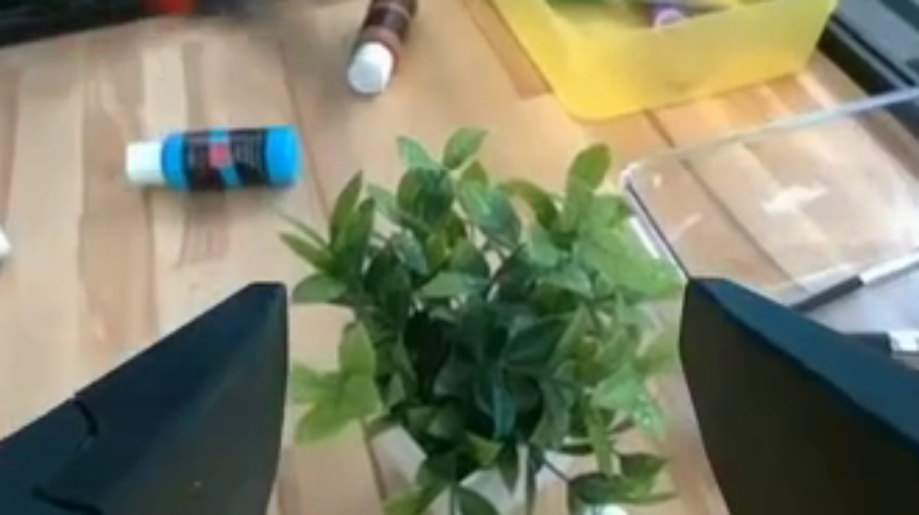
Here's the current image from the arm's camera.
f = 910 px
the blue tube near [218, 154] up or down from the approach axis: Down
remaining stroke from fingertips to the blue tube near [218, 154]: 40.4 cm
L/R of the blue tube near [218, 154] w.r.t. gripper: Left
